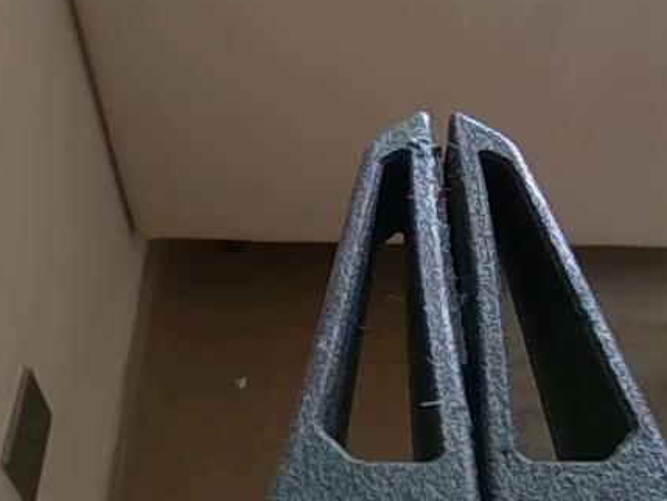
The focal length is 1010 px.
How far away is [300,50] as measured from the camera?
0.96 metres

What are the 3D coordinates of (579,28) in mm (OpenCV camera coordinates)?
(226, -204, 929)

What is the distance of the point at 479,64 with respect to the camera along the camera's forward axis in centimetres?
96.7

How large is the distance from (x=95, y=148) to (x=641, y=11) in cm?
54.4

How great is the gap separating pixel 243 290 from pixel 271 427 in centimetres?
20.0

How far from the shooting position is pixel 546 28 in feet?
3.05

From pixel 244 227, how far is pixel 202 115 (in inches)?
7.28

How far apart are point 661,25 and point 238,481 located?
2.225ft

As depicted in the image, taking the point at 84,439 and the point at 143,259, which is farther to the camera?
the point at 143,259

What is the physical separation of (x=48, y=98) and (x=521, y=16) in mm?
425

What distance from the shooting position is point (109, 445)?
3.644 ft

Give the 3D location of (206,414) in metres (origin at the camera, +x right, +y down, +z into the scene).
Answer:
(-0.154, 0.197, 1.235)

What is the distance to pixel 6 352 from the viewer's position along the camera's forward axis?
0.77m

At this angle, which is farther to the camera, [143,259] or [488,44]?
[143,259]

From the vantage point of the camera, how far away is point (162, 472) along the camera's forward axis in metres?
1.19

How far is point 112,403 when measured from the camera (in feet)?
3.69

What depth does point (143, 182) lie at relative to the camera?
111.8cm

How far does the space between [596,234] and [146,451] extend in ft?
1.91

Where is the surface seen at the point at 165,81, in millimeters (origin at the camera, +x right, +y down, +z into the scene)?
(-165, -165, 993)

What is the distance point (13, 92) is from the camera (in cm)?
77.7
